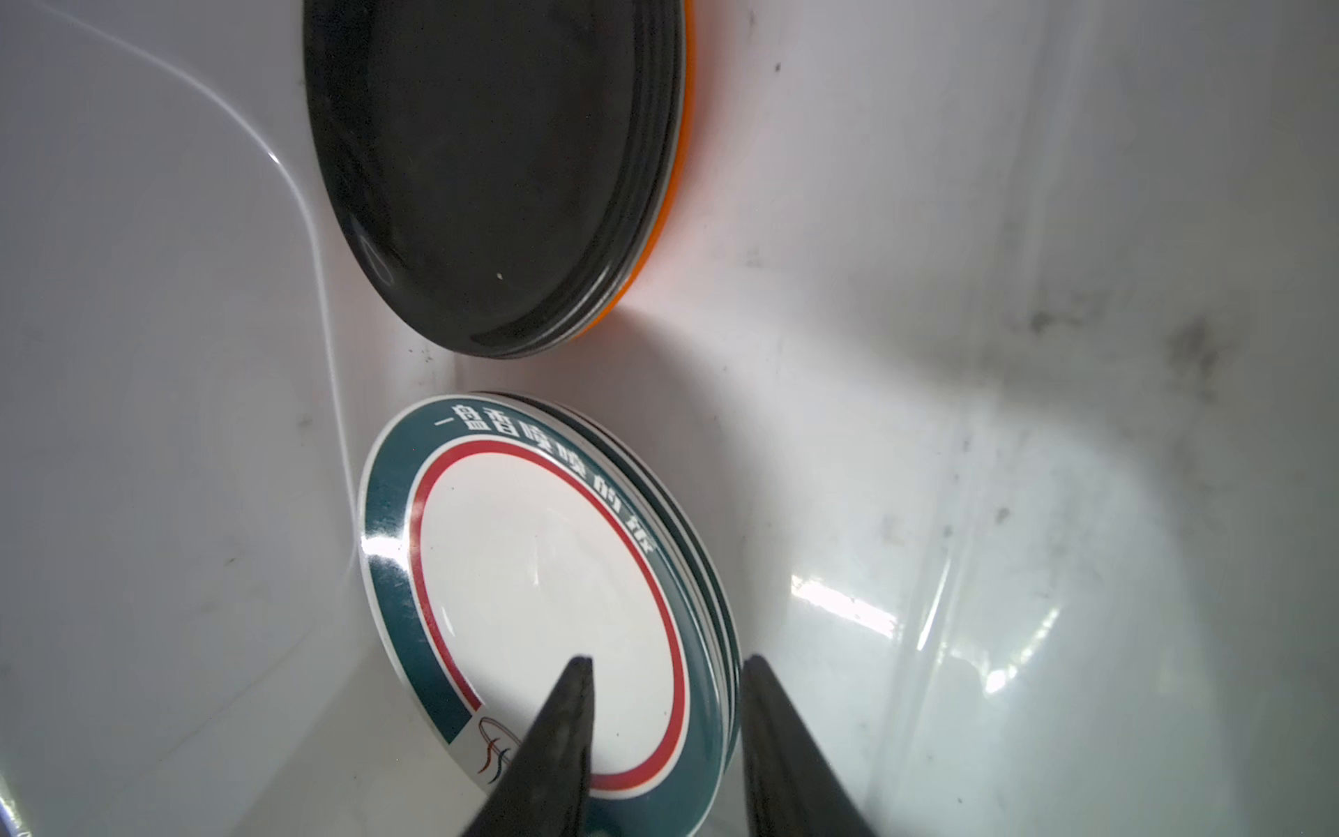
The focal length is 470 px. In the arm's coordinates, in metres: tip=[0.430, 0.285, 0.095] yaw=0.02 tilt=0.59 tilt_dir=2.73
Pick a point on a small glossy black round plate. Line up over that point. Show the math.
Small glossy black round plate: pixel (495, 117)
Spot straight below the gripper: (778, 526)
Error right in the image: about -0.091 m
Error up in the image: about 0.123 m
Image right, in the arm's axes = (cos(yaw), sin(yaw)) = (cos(0.02), sin(0.02)) = (1.000, 0.020)
Image up, in the arm's axes = (-sin(yaw), cos(yaw)) = (-0.020, 1.000)
Move = error right * image right + error up * image up = -0.091 * (1.000, 0.020) + 0.123 * (-0.020, 1.000) = (-0.093, 0.121) m
Goal = tip + move = (0.430, 0.285) + (-0.093, 0.121) = (0.337, 0.406) m
Distance to move = sqrt((-0.093)^2 + 0.121^2) = 0.153 m
Already lined up (within 0.02 m)? 0.153 >= 0.02, so no
